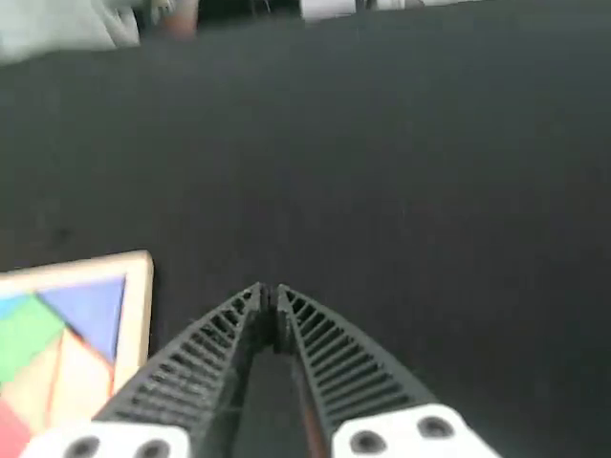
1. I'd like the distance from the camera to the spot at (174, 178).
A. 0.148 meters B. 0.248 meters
B
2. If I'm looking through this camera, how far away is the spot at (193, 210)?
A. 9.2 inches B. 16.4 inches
A
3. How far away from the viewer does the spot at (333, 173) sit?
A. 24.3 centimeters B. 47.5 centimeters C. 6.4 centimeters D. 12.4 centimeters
A
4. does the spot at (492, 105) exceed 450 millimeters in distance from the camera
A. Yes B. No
B
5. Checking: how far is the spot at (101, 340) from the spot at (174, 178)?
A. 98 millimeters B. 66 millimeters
A
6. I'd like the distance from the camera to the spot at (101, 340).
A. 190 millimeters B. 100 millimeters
A
